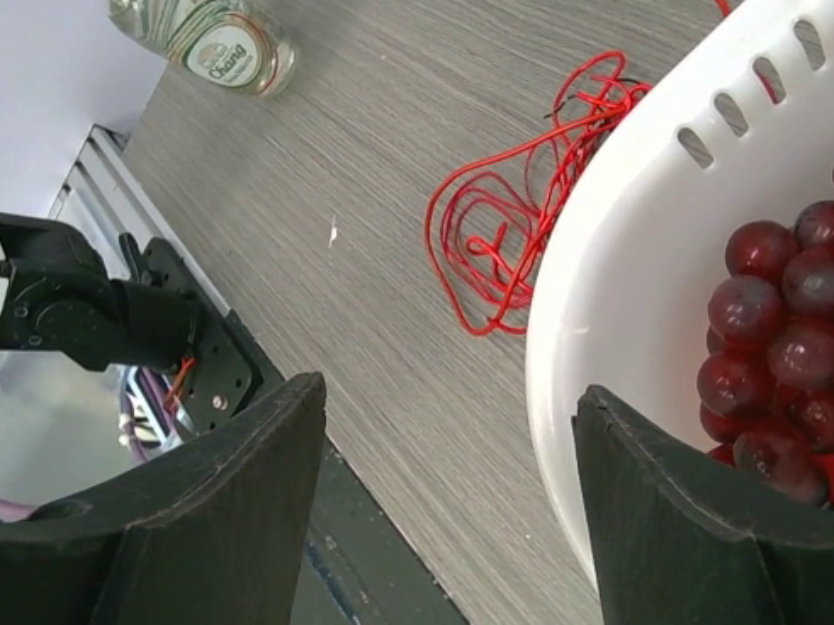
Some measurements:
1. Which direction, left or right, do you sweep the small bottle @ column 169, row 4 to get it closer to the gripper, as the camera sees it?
Right.
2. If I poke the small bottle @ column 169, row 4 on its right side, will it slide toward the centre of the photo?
No.
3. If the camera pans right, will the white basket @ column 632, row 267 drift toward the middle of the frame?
Yes.
